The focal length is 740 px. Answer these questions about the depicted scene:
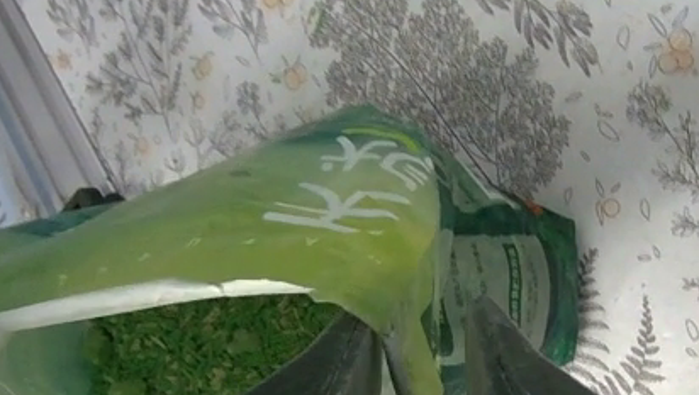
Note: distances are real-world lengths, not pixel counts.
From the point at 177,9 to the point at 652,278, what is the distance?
12.08 inches

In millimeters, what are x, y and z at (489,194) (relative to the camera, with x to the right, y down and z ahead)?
(61, -1, 311)

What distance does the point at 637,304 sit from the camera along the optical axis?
0.292 meters

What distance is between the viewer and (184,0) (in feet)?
1.445

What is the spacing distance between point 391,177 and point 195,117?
0.267 m

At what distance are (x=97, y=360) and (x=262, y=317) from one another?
63mm

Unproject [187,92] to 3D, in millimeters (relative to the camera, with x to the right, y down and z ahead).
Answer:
(-92, -61, 440)

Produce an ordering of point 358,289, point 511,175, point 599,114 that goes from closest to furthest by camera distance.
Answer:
1. point 358,289
2. point 599,114
3. point 511,175

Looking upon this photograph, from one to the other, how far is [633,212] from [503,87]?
80 millimetres

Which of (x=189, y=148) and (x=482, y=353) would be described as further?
(x=189, y=148)

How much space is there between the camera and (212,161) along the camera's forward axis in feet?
1.412

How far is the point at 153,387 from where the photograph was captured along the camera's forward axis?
28.9cm

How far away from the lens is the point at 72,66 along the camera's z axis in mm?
502

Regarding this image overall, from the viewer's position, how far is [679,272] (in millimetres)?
281

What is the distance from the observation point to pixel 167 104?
0.450 meters

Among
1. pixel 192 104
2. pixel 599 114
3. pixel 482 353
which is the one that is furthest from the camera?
pixel 192 104

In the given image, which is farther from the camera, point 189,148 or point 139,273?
point 189,148

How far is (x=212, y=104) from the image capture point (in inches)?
16.89

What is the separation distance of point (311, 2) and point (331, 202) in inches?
9.19

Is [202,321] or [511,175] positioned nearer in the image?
[202,321]

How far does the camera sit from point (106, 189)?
0.485m

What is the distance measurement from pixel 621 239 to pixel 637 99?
0.058m

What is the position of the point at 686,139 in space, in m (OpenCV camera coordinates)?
(0.134, -0.023, 0.279)
